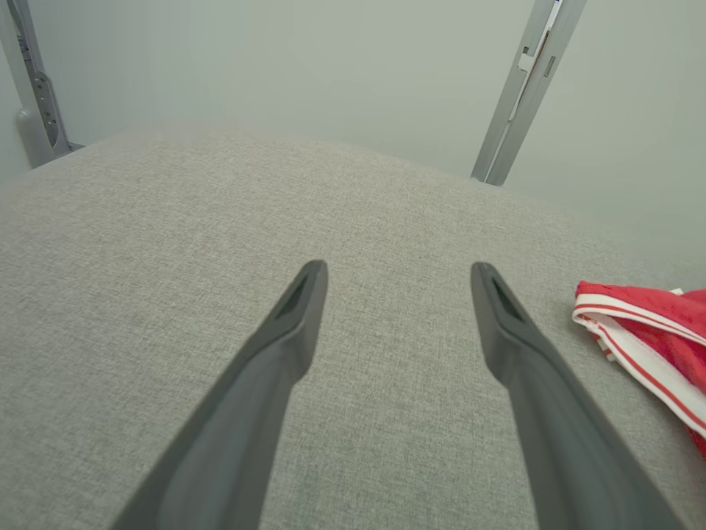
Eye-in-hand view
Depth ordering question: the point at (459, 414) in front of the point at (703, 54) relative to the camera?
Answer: yep
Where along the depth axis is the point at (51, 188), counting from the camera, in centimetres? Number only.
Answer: 30.0
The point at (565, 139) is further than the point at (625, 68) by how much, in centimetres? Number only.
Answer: 9.8
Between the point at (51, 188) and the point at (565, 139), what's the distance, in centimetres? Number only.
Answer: 77.8
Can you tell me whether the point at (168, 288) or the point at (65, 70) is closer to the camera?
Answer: point at (168, 288)
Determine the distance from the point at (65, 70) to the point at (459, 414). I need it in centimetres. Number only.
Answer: 108.7
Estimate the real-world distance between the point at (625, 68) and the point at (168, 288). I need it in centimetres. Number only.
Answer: 76.9
